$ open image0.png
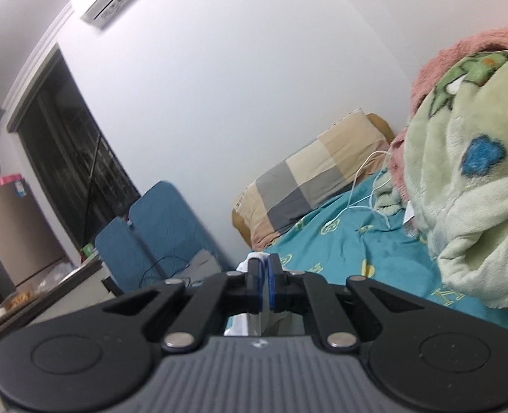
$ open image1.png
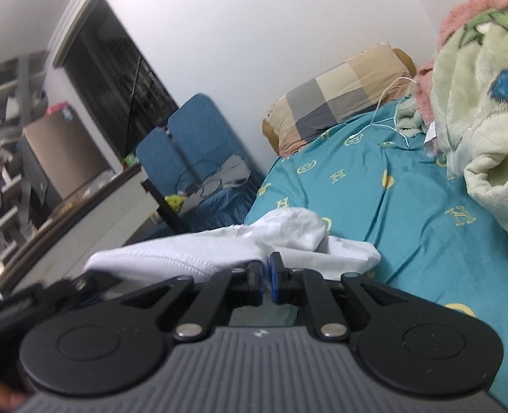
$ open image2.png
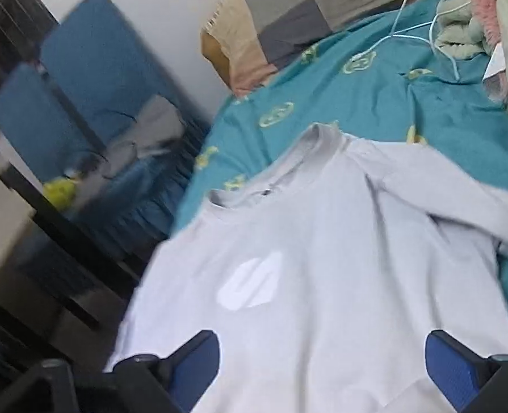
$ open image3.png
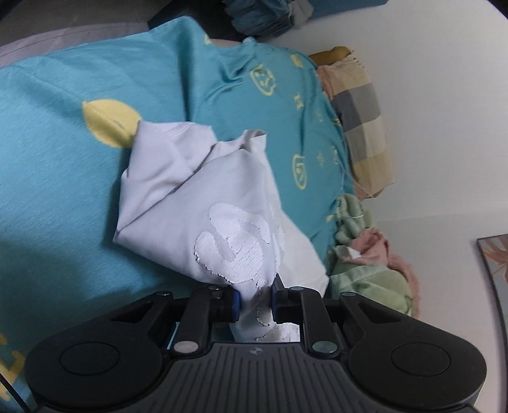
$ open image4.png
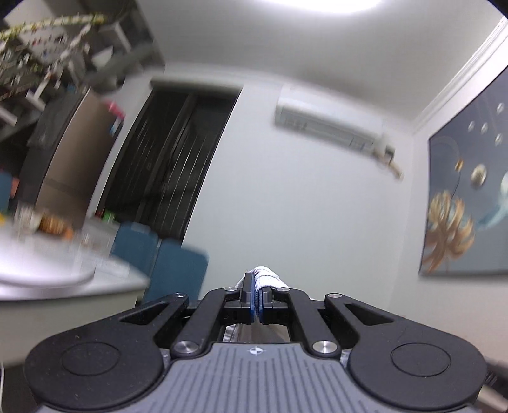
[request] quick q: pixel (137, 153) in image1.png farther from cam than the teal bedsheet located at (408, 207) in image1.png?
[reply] yes
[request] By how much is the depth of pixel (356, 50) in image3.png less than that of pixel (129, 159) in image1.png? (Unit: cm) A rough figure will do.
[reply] 93 cm
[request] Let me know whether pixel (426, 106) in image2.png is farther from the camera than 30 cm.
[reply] yes
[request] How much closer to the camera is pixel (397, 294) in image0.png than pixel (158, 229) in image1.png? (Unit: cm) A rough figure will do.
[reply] 130 cm
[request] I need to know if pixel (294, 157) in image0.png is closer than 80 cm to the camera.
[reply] no
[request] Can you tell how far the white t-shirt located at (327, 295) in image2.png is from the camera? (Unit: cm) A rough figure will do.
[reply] approximately 38 cm
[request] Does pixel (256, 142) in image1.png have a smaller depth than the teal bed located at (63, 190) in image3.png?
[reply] no
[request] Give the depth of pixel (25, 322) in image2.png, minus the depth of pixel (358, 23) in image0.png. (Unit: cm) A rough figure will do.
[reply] 49 cm
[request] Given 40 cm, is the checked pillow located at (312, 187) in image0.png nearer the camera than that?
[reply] no
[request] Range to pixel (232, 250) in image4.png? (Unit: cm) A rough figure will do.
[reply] approximately 158 cm
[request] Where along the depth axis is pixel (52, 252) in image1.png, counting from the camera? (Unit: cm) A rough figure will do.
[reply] approximately 53 cm
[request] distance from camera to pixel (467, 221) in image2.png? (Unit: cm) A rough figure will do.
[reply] approximately 31 cm
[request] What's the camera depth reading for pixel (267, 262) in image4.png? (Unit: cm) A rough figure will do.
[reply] approximately 155 cm
